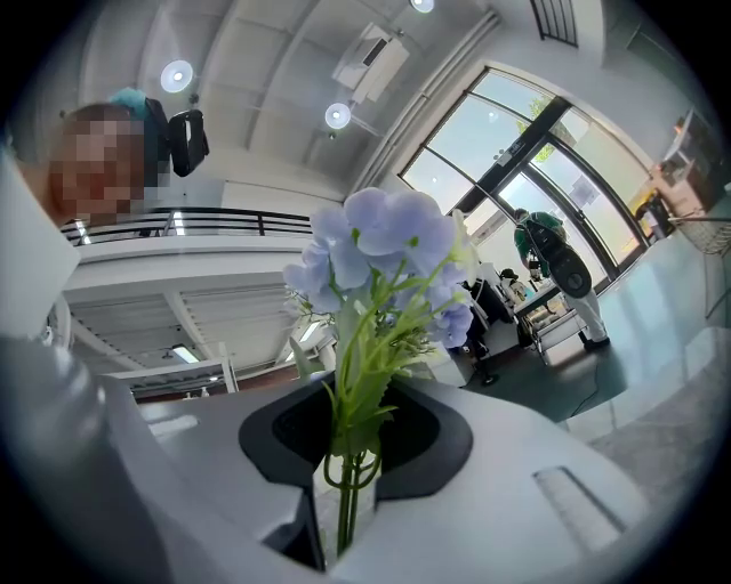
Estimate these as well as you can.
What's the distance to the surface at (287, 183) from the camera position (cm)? 340.6
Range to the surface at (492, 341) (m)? 2.335
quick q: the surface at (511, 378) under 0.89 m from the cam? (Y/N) N
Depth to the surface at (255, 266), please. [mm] 1676
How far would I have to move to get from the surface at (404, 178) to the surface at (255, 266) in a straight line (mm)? 3791
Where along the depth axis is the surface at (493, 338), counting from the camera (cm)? 231.3
